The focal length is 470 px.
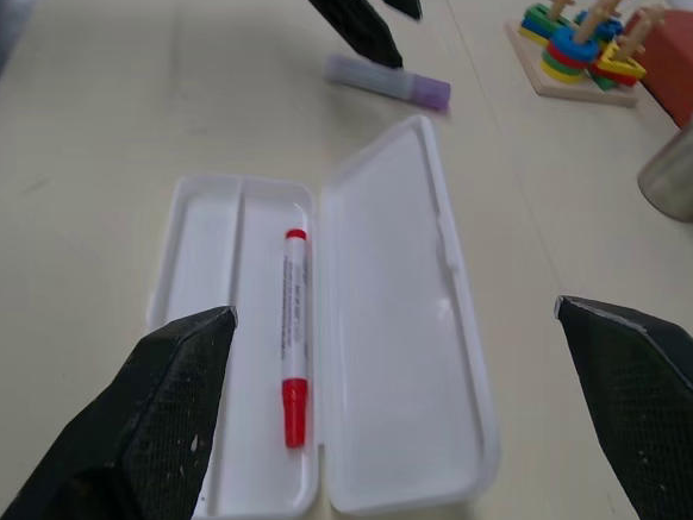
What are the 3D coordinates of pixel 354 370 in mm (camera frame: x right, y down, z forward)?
(4, 56, 236)

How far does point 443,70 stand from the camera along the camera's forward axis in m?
0.47

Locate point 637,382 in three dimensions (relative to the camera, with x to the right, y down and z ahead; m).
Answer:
(0.046, 0.019, 0.072)

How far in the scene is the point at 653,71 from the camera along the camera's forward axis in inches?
21.06

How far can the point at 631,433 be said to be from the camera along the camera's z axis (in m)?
0.07

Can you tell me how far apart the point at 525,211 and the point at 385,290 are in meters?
0.20

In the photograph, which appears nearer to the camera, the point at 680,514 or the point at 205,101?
the point at 680,514

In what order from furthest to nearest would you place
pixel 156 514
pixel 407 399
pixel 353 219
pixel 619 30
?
pixel 619 30 > pixel 353 219 > pixel 407 399 > pixel 156 514

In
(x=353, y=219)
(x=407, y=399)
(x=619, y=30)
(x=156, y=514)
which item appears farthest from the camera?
(x=619, y=30)

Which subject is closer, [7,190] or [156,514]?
[156,514]

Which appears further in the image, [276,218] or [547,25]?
[547,25]

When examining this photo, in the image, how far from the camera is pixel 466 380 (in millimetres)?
182

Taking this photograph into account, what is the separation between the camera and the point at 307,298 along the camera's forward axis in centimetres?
27.6

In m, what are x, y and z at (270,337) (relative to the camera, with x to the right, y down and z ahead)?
(-0.042, 0.044, 0.265)

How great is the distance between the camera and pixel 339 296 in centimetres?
26.6

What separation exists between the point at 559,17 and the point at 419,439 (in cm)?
52.3

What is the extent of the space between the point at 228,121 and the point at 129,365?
1.059 ft

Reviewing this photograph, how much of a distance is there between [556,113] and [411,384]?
0.38m

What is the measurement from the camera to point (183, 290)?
0.27 m

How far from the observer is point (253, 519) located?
21.1cm

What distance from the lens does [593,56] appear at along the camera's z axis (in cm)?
47.2

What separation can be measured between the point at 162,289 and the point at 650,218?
1.369 feet

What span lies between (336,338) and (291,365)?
28mm
